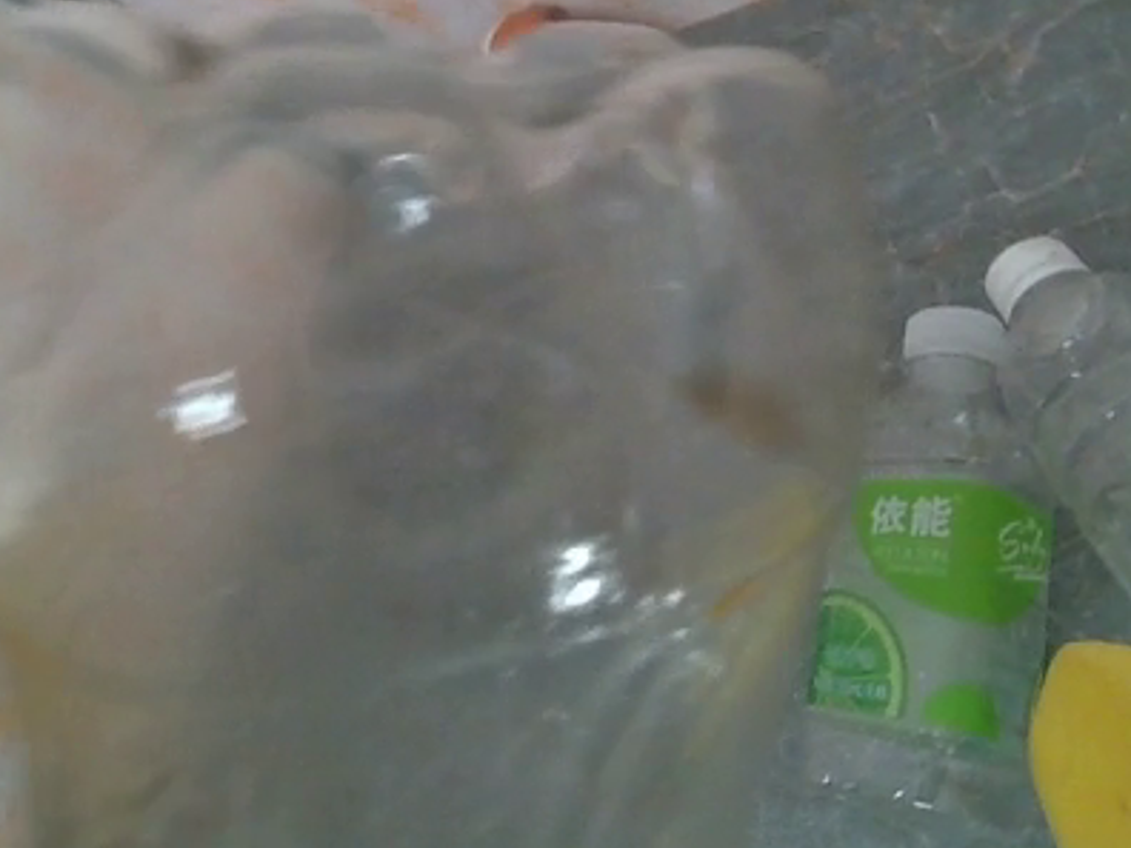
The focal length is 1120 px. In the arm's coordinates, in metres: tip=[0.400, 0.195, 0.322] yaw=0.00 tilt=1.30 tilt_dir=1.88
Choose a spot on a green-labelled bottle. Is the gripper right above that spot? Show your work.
Green-labelled bottle: at (935, 572)
Going straight down, the gripper lands: below the picture
Error right in the picture ~ -0.063 m
Error up in the picture ~ 0.114 m
Picture right, in the arm's axes = (cos(yaw), sin(yaw)) = (cos(0.00), sin(0.00)) = (1.000, 0.000)
Picture up, in the arm's axes = (-sin(yaw), cos(yaw)) = (0.000, 1.000)
Move = error right * picture right + error up * picture up = -0.063 * (1.000, 0.000) + 0.114 * (0.000, 1.000) = (-0.063, 0.114) m
New position = tip + move = (0.400, 0.195) + (-0.063, 0.114) = (0.337, 0.309) m
Length of the move = sqrt((-0.063)**2 + 0.114**2) = 0.130 m
Lined up (within 0.02 m)? 0.130 >= 0.02, so no
